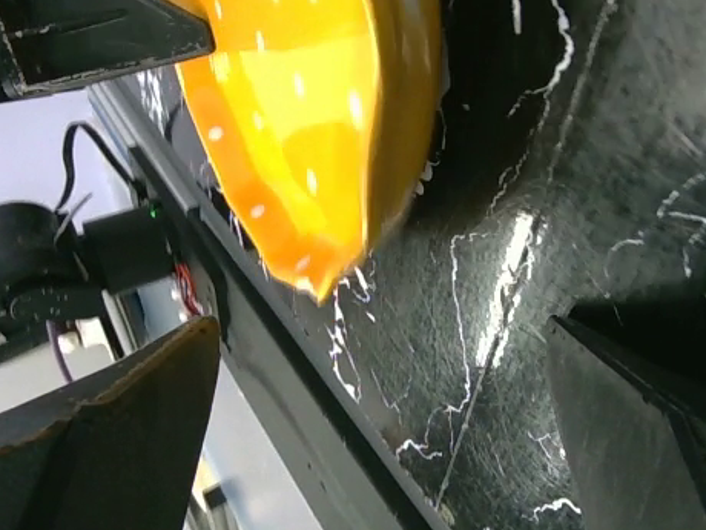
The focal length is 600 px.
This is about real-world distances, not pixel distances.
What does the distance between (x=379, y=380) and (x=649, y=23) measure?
0.598 feet

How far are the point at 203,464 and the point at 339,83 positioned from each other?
0.82m

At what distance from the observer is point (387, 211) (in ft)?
0.50

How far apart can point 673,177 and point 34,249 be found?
414 mm

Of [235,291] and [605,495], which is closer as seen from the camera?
[605,495]

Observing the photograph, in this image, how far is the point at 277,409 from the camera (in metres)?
0.40

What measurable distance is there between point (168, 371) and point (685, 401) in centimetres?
9.1

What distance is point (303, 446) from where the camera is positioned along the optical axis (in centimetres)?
38.0

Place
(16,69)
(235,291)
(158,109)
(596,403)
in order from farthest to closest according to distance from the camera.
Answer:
(158,109) > (235,291) > (16,69) > (596,403)

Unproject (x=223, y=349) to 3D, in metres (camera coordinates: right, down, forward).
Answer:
(-0.104, 0.068, 0.492)

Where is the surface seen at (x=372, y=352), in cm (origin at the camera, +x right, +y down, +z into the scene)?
(0.8, 3.6, 25.3)

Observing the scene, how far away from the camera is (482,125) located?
0.15 meters

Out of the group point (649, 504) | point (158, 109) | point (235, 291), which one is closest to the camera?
point (649, 504)

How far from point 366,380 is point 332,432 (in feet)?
0.25

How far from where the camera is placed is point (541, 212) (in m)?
0.14

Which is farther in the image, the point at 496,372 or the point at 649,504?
the point at 496,372

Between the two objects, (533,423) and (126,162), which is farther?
(126,162)

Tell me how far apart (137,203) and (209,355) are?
1.405 ft

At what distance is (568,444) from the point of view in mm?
130

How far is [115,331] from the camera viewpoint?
0.90 m

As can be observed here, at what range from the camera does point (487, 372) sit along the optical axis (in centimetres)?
18.3

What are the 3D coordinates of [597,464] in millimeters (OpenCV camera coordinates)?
(46, 38, 111)

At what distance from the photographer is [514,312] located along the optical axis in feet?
0.53
